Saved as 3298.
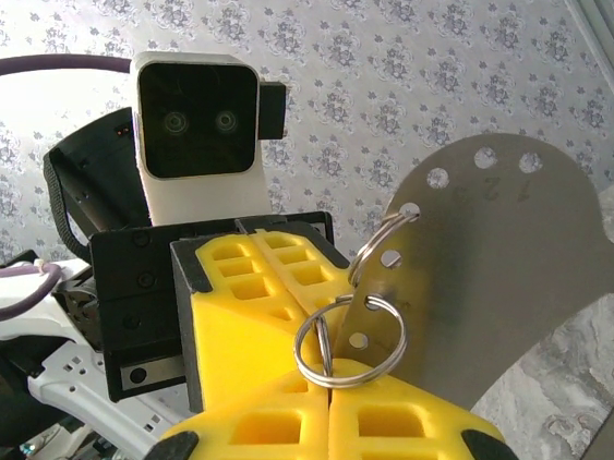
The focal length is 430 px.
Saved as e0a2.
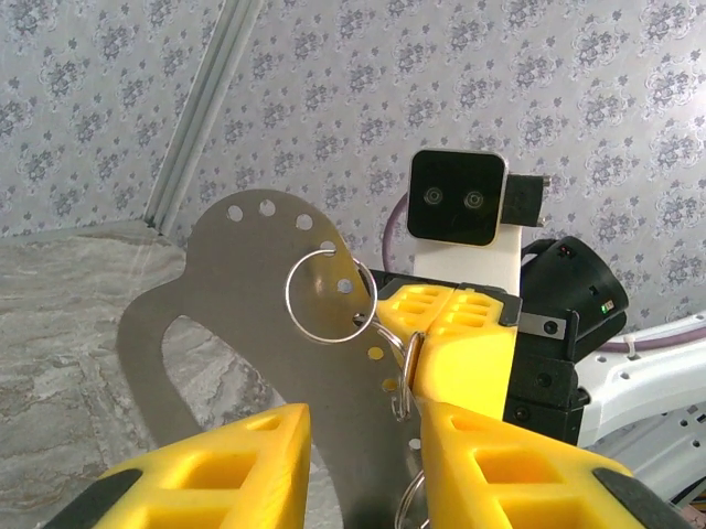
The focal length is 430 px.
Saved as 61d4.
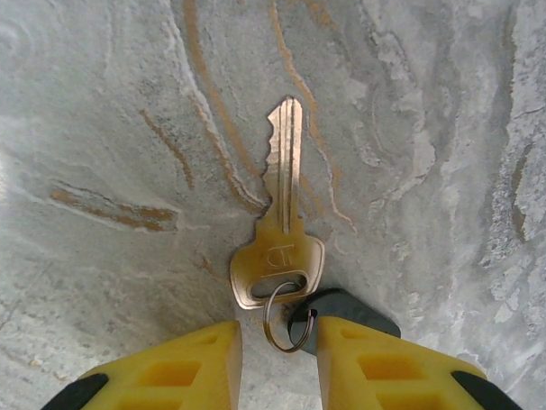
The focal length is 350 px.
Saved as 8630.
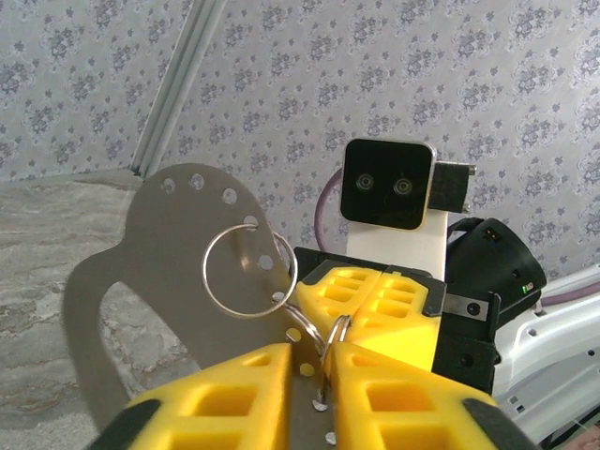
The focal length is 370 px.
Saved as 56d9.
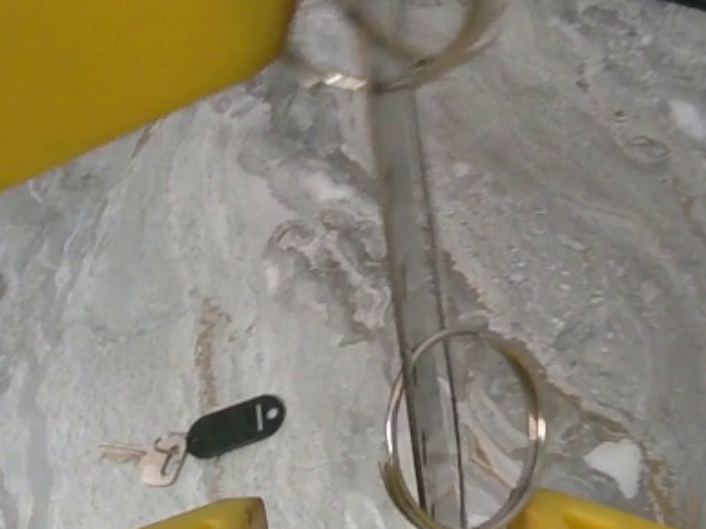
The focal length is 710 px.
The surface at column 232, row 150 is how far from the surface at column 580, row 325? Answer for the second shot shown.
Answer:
72.3 centimeters.
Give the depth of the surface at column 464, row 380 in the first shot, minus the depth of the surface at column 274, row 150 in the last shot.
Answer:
-34.8 centimeters.
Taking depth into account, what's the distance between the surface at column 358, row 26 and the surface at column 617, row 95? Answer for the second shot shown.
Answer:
41.0 centimeters.
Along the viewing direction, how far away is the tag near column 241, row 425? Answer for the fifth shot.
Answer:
32.6 centimeters.
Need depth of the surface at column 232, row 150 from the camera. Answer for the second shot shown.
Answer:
81.9 centimeters.
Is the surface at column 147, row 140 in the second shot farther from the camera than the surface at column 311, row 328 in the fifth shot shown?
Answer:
Yes.
